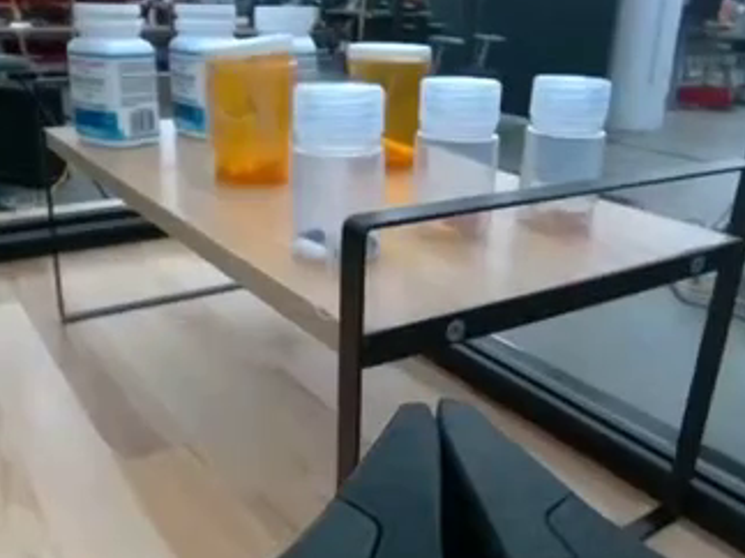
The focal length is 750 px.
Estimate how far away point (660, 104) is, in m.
3.613
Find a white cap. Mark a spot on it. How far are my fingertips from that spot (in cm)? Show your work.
Where the fingertips would meet: pixel (423, 436), depth ≈ 10.9 cm
White cap: pixel (335, 107), depth ≈ 26.1 cm
Ahead = object depth − fingertip depth = 26.1 − 10.9 = 15.2 cm
Right of the fingertips ≈ -1.6 cm
Down from the fingertips ≈ -8.9 cm
Distance = √(ahead² + right² + down²) = √(15.2² + (-1.6)² + (-8.9)²) = 17.7 cm
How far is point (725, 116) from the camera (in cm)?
385.6
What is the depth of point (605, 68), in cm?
359.5
